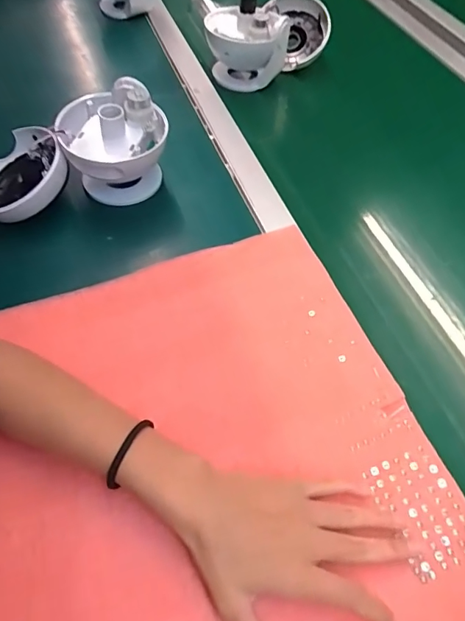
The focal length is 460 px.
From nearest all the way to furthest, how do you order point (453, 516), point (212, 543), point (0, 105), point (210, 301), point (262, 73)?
point (212, 543) → point (453, 516) → point (210, 301) → point (0, 105) → point (262, 73)

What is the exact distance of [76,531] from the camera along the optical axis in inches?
12.70

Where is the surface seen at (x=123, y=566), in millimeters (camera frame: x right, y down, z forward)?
(-73, 171, 312)

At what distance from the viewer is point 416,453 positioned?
14.48 inches

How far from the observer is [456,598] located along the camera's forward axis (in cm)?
31.3

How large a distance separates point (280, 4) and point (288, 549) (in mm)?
752

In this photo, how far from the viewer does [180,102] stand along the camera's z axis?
0.655m

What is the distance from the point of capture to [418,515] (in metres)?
0.344

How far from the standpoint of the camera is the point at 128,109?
18.98 inches

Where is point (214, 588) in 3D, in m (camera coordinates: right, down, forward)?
(-0.011, 0.172, 0.290)

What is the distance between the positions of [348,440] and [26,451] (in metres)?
0.245

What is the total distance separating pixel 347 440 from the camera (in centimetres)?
37.2

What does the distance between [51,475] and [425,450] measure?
0.285 metres

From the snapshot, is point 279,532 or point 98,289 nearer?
point 279,532

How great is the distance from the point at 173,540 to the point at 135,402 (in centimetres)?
11.0

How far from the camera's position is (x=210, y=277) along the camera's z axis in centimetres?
45.3

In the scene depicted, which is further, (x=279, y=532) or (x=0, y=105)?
(x=0, y=105)

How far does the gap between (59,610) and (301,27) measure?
0.792 metres

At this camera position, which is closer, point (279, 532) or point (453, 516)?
point (279, 532)

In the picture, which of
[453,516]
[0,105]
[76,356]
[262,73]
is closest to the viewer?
[453,516]

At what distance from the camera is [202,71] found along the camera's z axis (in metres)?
0.710

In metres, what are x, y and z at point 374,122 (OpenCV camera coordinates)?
(0.342, -0.451, 1.096)

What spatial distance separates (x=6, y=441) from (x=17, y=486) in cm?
3.3
